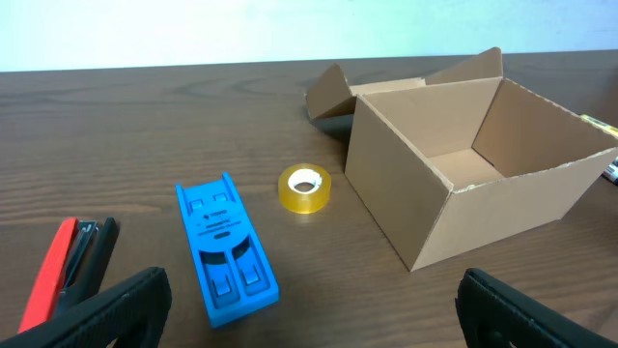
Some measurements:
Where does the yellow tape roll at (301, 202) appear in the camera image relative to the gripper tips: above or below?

Above.

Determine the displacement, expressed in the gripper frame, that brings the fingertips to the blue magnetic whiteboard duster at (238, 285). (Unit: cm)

left by 5.2, down by 10.3 and forward by 10.0

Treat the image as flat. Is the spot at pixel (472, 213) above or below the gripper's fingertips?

Above.

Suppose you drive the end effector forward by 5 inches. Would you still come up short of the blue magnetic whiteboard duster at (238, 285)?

No.

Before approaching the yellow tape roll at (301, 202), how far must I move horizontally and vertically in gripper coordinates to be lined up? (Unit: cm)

left by 0.9 and down by 8.8

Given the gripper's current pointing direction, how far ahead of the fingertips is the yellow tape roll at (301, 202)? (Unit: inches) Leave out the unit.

7.6

